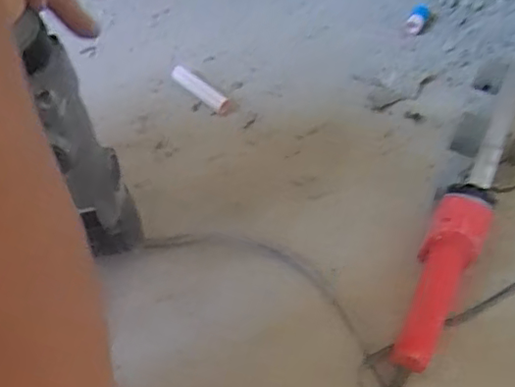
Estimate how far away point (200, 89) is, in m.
0.655
